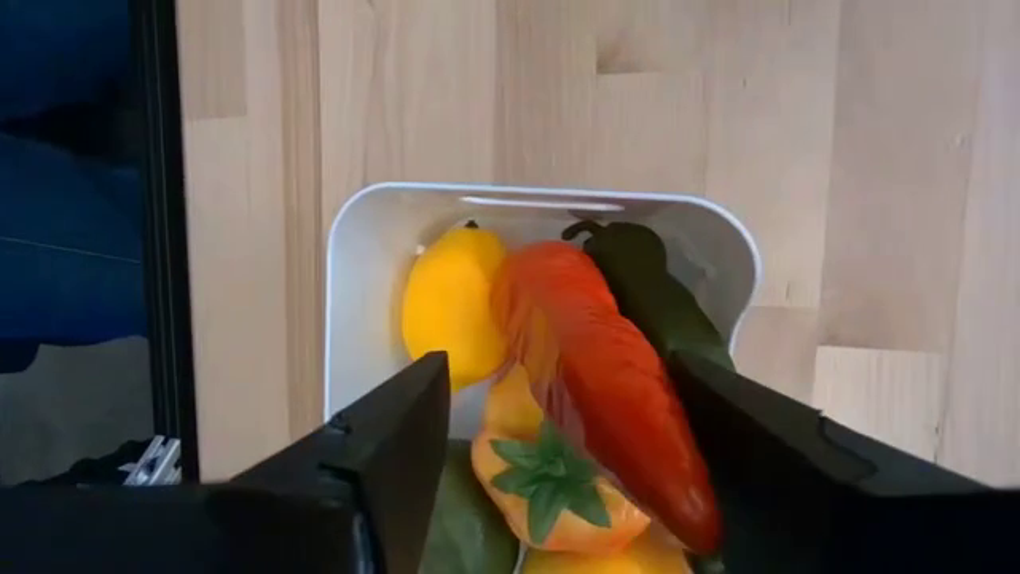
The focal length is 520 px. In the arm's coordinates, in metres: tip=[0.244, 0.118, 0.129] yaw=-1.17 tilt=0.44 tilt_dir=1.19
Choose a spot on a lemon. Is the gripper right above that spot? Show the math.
Lemon: at (448, 324)
Where the gripper would land: (556, 376)
Gap right in the image: about -0.061 m
Gap up in the image: about -0.001 m
Image right, in the arm's axes = (cos(yaw), sin(yaw)) = (cos(-1.17), sin(-1.17)) = (0.390, -0.921)
Image up, in the arm's axes = (-sin(yaw), cos(yaw)) = (0.921, 0.390)
Move = gap right * image right + gap up * image up = -0.061 * (0.390, -0.921) + (-0.001) * (0.921, 0.390) = (-0.025, 0.056) m
Goal = tip + move = (0.244, 0.118) + (-0.025, 0.056) = (0.219, 0.174) m
Length of the move = sqrt((-0.025)^2 + 0.056^2) = 0.061 m
Lined up (within 0.02 m)? 0.061 >= 0.02, so no
